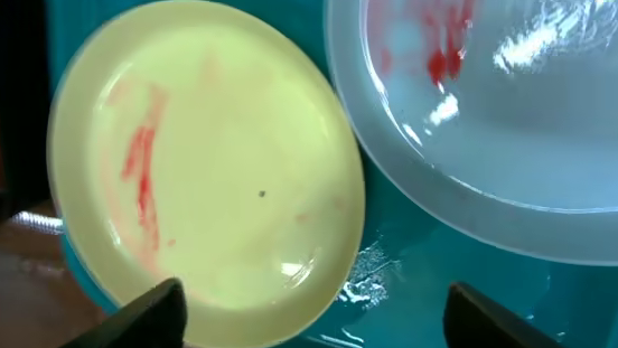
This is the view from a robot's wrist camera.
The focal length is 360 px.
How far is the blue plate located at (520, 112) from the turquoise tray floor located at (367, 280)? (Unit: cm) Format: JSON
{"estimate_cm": 10.8}
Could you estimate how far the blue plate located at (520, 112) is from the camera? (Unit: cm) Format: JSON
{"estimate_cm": 15.2}
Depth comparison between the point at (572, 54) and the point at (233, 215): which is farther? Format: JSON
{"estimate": "point at (233, 215)"}
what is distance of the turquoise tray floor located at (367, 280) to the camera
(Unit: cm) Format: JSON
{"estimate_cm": 19.1}
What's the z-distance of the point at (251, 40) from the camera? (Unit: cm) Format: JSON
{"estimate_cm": 18.0}
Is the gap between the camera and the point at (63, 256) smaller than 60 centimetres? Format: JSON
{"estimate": true}
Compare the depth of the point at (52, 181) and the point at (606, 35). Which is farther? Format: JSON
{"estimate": "point at (52, 181)"}
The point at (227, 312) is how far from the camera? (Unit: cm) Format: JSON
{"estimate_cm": 21.7}
